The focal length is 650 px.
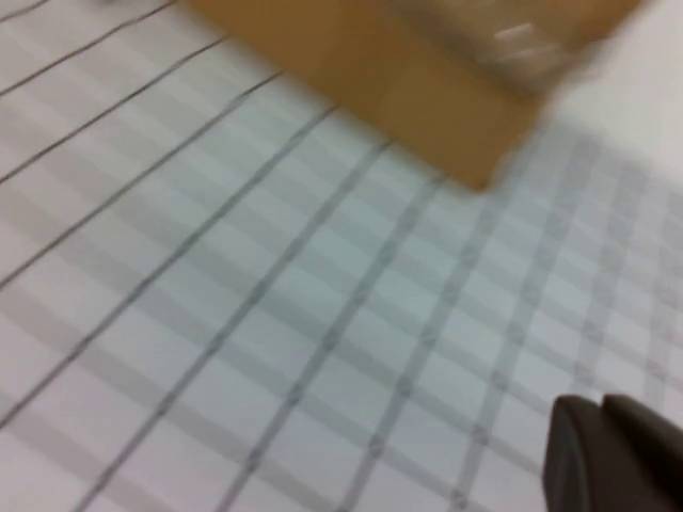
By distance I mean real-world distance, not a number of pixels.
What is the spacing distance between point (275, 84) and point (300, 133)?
0.05 meters

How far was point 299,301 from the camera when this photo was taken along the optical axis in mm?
357

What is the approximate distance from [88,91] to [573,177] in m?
0.37

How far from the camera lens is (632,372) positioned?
415mm

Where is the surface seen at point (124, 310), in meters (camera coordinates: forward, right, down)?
(0.316, -0.105, 0.020)

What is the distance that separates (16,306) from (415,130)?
0.27m

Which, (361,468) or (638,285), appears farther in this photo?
(638,285)

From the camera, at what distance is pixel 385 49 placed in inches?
16.29

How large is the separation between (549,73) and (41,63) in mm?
300

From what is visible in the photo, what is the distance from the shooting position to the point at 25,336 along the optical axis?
29.1 cm

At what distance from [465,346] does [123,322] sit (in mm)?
191

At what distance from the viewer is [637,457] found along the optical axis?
0.09m

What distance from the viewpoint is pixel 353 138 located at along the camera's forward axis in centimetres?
46.1

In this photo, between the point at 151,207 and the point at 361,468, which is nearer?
the point at 361,468

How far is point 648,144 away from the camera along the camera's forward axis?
56.2 cm

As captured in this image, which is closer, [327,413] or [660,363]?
[327,413]

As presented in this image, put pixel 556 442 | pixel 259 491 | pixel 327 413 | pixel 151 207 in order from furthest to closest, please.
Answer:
pixel 151 207 → pixel 327 413 → pixel 259 491 → pixel 556 442

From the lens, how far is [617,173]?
558mm

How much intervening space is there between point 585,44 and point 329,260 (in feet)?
0.61

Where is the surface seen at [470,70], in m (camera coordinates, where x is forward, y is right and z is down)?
(0.394, 0.079, -0.121)

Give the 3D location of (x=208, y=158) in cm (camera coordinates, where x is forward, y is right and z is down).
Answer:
(39.9, -8.1, -6.9)

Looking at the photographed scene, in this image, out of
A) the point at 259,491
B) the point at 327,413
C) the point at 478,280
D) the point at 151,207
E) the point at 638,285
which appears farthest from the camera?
the point at 638,285

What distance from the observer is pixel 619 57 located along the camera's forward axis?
524 mm
